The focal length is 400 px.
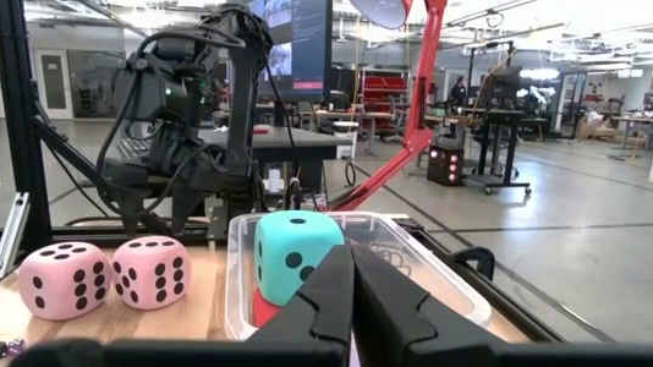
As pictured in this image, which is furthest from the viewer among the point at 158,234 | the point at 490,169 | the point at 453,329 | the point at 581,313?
the point at 490,169

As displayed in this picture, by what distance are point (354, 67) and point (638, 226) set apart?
378.8 centimetres

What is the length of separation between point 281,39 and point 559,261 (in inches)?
104.86

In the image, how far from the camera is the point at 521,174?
17.743 feet

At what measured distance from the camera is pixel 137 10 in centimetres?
522.3

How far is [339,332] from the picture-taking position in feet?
0.202

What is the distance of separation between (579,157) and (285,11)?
6.482 meters

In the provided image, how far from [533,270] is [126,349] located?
3067mm

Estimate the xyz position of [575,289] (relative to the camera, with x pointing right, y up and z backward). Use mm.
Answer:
(1526, -650, -2471)

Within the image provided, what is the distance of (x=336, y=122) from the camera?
17.257 feet

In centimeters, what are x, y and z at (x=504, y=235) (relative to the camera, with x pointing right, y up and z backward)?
(146.5, -43.0, -332.2)

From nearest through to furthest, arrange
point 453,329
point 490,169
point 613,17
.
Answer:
1. point 453,329
2. point 490,169
3. point 613,17

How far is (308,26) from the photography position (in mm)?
1053

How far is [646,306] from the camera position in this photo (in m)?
2.294

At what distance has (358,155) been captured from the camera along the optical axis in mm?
5610

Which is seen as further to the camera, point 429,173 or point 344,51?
point 344,51

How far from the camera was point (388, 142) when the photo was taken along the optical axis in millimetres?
6229

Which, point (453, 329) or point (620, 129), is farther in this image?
point (620, 129)

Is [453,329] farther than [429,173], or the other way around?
[429,173]

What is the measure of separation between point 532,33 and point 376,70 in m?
2.353

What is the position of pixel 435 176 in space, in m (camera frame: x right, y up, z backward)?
(1.370, 0.083, -5.063)

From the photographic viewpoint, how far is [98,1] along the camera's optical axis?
16.709ft

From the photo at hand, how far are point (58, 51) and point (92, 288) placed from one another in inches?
229.39
